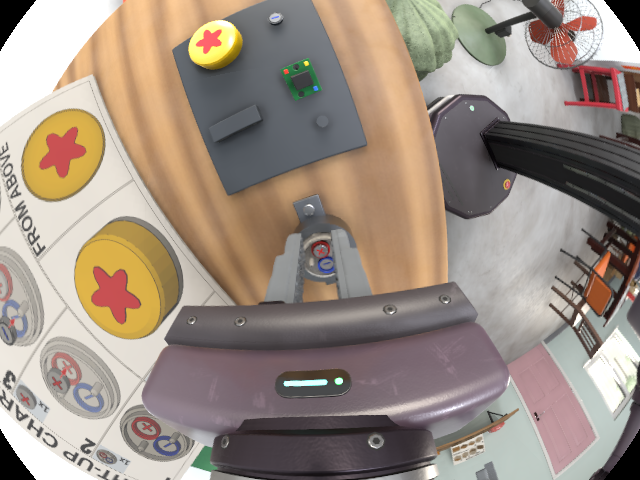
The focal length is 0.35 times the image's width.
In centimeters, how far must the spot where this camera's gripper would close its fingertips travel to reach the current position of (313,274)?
4.4

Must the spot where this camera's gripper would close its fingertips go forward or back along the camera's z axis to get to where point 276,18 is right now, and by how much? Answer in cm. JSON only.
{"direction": "back", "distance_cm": 5.2}

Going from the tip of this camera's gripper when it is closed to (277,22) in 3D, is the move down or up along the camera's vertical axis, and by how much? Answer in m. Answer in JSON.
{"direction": "up", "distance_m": 0.174}

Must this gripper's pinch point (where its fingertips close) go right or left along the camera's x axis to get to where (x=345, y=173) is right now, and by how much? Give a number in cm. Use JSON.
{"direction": "right", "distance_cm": 2.4}

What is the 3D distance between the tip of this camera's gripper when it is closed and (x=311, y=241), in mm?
19

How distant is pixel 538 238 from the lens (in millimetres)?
1144

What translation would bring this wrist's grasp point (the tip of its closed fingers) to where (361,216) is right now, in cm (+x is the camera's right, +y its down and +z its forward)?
(4.0, -2.4, 4.0)

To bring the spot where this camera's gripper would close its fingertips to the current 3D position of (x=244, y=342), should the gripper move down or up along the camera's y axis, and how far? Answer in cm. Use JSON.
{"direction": "down", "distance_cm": 2.9}

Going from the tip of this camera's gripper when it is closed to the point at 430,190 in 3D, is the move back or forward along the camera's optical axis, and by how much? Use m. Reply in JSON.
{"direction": "forward", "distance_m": 0.028}

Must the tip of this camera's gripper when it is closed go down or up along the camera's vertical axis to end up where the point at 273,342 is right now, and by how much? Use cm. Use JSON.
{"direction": "down", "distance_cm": 2.8}

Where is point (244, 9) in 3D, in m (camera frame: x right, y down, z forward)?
(-0.063, -0.193, 0.108)

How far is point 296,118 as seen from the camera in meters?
0.159

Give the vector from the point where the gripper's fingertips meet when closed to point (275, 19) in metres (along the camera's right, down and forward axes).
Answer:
(-0.033, -0.176, -0.051)

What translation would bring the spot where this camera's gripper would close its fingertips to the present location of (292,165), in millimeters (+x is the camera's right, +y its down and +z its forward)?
(-21, -64, 13)

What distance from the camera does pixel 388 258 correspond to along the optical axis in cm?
22.5

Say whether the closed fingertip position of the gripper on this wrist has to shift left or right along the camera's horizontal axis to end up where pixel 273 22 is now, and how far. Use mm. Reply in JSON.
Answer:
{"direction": "left", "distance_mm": 35}

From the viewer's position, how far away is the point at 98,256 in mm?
132
